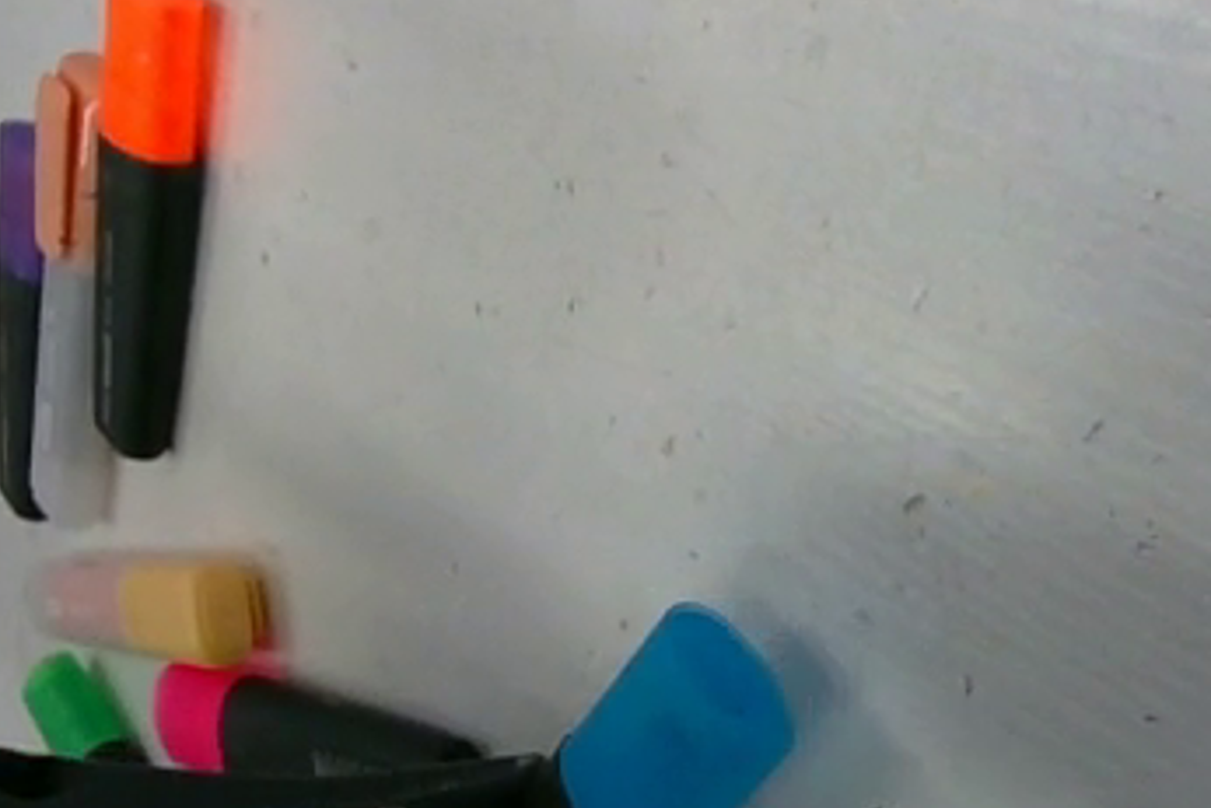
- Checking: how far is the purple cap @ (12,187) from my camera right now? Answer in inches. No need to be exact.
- It's 13 inches away.
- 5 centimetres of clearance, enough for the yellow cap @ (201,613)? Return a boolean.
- true
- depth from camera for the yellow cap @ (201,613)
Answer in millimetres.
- I'd estimate 295 millimetres.
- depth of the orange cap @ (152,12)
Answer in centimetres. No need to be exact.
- Estimated at 27 centimetres.
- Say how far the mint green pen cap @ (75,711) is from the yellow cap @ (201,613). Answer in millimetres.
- Somewhere around 99 millimetres.
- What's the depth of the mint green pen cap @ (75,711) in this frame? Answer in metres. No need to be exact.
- 0.37 metres from the camera.
